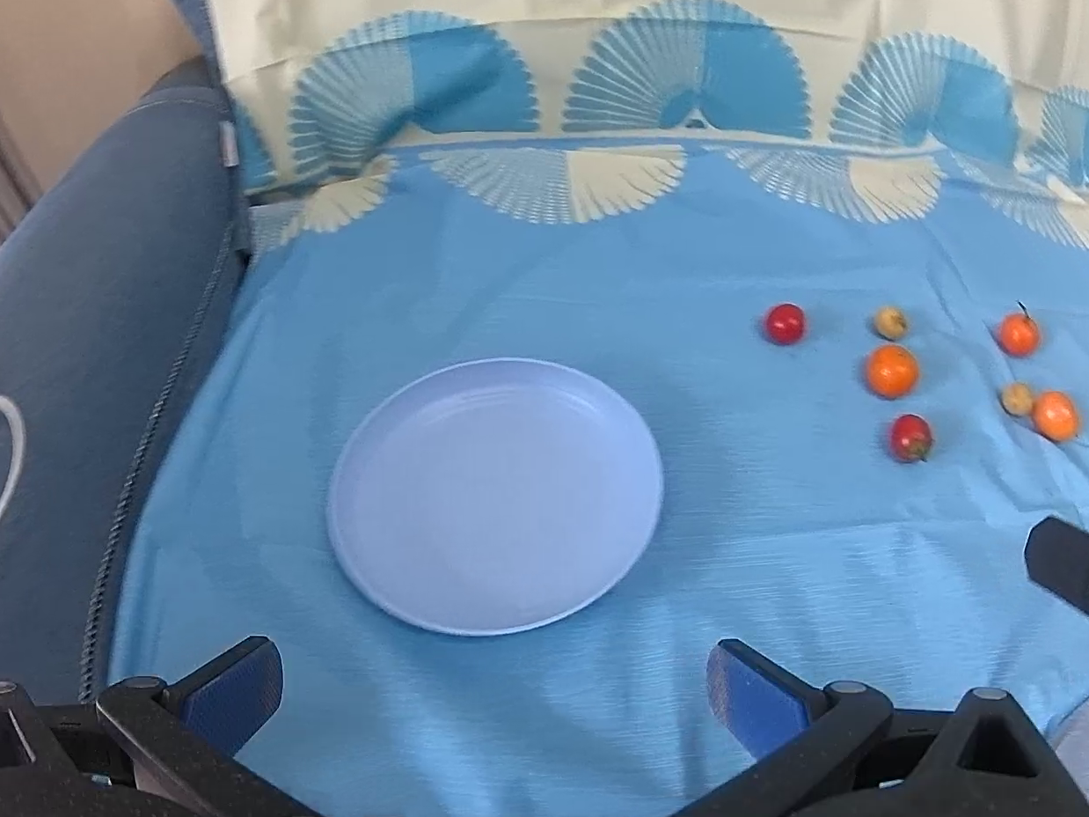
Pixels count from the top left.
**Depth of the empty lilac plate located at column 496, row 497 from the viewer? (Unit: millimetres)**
About 398 millimetres.

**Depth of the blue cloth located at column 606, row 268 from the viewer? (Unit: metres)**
About 0.509 metres.

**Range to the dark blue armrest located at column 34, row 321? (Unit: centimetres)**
About 35.1 centimetres.

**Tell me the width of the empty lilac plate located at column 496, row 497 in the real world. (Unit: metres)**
About 0.198 metres.

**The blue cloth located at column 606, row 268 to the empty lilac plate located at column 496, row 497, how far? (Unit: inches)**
About 9.2 inches.

